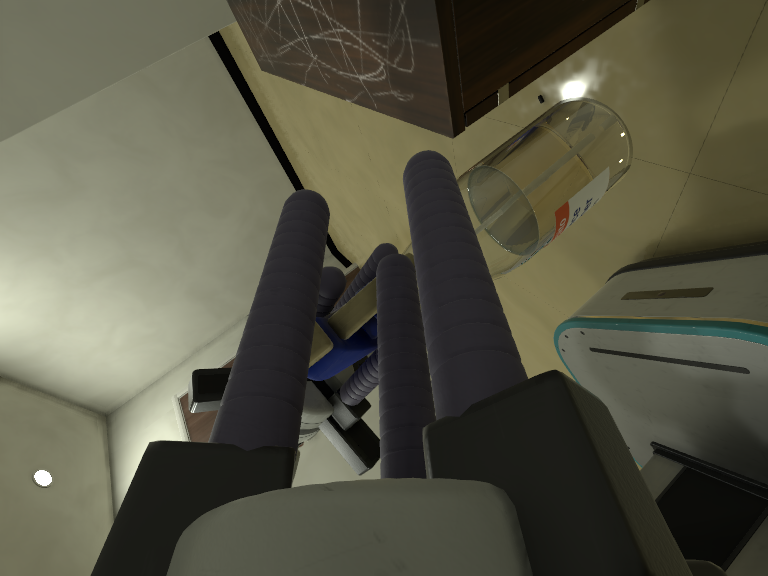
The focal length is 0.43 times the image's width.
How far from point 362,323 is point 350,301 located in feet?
0.040

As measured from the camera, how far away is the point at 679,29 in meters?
0.485

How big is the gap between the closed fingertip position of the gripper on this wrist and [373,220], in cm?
204.9

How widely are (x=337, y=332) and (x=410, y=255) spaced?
0.053 m

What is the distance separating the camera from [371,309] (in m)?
0.169

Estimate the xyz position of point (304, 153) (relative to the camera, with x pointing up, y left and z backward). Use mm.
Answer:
(957, 565, -2473)

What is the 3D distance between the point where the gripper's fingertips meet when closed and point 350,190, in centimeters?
209.9

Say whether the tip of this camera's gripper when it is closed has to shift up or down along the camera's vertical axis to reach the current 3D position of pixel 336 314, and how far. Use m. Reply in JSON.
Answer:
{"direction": "down", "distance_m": 0.043}

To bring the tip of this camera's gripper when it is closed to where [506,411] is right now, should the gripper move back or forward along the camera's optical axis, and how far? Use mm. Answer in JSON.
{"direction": "back", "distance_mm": 90}

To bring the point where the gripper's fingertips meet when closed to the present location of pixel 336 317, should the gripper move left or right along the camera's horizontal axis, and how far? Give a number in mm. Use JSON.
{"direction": "left", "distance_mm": 20}

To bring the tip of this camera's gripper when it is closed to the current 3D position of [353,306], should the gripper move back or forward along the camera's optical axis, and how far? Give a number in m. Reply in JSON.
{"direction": "forward", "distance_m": 0.033}

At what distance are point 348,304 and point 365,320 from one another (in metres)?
0.012

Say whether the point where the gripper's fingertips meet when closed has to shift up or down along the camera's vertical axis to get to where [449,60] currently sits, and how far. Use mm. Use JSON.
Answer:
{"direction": "up", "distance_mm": 178}

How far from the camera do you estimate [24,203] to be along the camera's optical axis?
220.1 cm

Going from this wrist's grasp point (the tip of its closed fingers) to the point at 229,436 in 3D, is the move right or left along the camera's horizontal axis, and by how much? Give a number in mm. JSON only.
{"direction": "left", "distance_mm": 25}

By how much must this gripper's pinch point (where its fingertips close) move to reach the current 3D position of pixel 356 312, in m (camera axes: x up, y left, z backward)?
(-0.042, 0.010, -0.032)

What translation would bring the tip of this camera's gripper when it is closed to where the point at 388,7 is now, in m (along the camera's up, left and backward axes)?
(0.234, -0.007, -0.190)

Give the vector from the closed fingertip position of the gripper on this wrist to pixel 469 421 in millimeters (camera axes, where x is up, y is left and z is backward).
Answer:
(-50, -16, 86)

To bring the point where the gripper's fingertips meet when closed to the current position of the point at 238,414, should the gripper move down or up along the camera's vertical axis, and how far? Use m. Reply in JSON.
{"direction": "down", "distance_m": 0.054}

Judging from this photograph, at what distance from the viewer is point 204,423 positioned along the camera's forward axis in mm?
2828
